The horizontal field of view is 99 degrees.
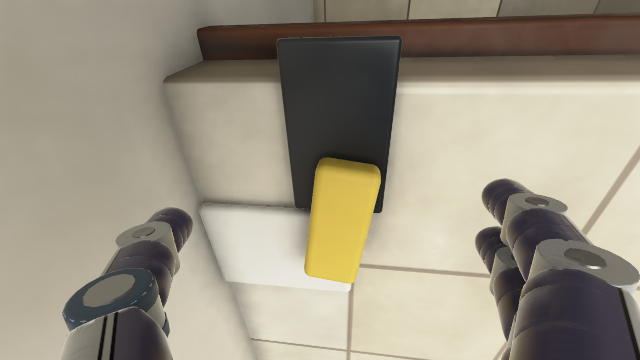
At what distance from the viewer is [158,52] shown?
23.3 cm

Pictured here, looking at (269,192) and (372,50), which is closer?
(372,50)

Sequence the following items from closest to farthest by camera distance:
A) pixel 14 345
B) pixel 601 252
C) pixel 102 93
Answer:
pixel 601 252, pixel 14 345, pixel 102 93

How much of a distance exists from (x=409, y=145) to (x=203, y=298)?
0.930 feet

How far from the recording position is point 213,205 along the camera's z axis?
29.9 centimetres

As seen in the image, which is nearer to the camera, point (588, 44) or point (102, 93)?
point (102, 93)

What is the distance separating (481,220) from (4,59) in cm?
35.6

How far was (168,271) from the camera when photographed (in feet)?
0.309

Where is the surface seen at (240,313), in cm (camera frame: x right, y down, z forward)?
(-12.4, 20.9, 43.1)

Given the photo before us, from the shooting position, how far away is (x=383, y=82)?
0.204 metres

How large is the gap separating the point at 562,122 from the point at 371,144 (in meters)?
0.145

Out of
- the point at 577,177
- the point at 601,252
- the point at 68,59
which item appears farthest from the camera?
the point at 577,177

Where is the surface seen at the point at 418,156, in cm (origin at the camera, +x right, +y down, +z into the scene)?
(8.7, -2.1, 24.3)

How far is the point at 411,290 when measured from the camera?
0.349 m

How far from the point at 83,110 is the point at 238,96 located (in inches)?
4.07

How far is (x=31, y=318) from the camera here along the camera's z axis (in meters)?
0.148

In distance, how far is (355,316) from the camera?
39.9cm

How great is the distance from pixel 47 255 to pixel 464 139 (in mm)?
293

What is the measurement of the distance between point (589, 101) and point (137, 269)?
289mm

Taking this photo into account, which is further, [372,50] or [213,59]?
[213,59]

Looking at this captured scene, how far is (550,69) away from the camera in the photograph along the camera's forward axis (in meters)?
0.215

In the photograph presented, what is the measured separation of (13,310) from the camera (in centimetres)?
14.0

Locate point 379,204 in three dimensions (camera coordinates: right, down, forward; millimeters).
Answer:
(58, 24, 269)
